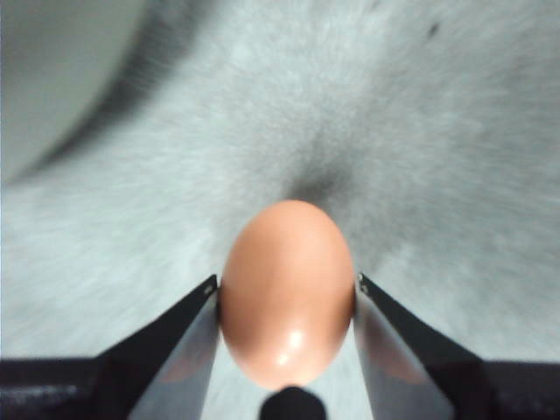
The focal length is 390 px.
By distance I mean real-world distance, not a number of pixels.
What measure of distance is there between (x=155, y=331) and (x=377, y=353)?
2.22 inches

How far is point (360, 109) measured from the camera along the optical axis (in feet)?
0.523

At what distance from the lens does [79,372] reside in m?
0.056

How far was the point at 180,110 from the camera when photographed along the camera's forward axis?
16.6cm

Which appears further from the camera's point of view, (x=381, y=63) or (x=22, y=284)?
(x=22, y=284)

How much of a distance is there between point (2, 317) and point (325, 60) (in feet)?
0.605

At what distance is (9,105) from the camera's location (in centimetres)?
12.8

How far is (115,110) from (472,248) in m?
0.159

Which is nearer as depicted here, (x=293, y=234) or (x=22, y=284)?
(x=293, y=234)

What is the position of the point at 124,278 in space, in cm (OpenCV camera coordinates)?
(-7.1, 3.1, 17.4)

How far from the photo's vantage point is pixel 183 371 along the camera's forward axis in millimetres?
93

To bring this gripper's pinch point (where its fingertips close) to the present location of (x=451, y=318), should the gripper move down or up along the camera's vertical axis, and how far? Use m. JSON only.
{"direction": "down", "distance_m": 0.019}

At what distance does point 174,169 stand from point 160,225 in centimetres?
2.5

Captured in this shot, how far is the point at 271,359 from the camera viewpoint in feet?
0.344

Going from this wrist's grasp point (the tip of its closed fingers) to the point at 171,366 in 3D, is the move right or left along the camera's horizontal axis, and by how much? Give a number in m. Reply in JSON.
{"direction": "left", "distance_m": 0.025}

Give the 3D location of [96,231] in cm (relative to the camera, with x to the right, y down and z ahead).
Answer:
(-8.3, 1.0, 17.4)

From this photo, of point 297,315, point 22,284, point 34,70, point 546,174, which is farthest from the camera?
point 22,284

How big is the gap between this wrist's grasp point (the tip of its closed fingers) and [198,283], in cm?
5.4

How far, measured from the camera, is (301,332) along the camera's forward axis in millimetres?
104

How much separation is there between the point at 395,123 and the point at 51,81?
124 mm

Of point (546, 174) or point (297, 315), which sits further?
point (546, 174)

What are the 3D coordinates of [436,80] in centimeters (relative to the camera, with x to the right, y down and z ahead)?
(5.9, -5.0, 15.6)

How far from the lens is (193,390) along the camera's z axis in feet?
0.335

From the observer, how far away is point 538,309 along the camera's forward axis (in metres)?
0.159

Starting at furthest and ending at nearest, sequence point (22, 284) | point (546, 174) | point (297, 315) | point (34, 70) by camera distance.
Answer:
point (22, 284)
point (546, 174)
point (34, 70)
point (297, 315)

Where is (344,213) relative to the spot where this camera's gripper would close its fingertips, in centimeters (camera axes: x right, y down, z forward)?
(2.4, -2.4, 3.0)
